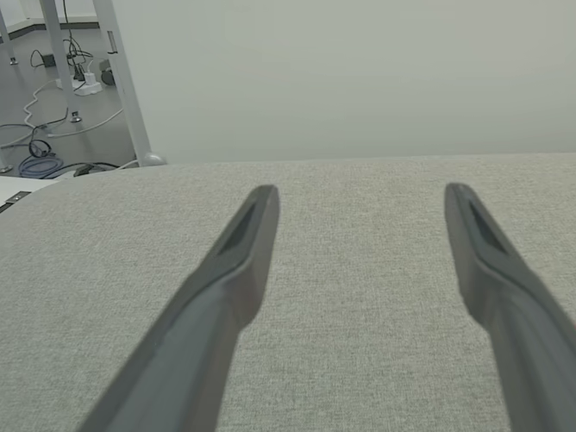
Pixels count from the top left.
Looking through the camera, pixel <53, 90> is about 1930mm away.
Pixel <192, 115> sits 720mm from the camera.
When pixel <566, 185> and pixel <419, 92> are compared by distance to the camera, the closer is pixel <566, 185>.
Between pixel <304, 376> and pixel <314, 114>, the one that lies farther from the camera is pixel <314, 114>.
Taking depth into account, pixel <53, 90> and pixel <566, 185> are 2094mm apart.
